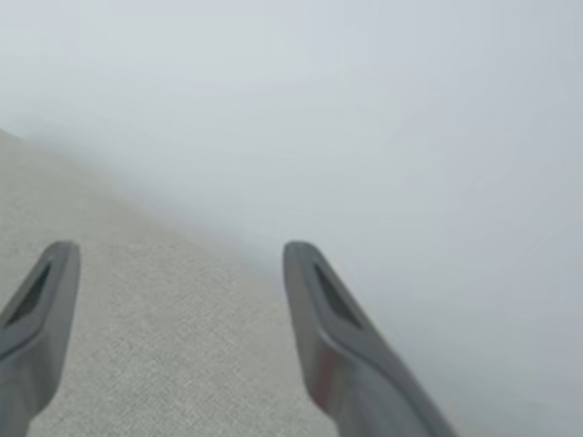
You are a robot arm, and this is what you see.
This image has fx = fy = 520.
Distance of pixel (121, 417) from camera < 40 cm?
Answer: yes
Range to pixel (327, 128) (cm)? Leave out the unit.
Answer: 56.5
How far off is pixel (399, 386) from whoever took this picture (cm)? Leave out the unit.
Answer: 7.9
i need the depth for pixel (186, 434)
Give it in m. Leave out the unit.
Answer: 0.294
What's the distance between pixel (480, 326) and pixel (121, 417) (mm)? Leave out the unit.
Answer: 390
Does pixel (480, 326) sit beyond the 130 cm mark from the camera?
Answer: no
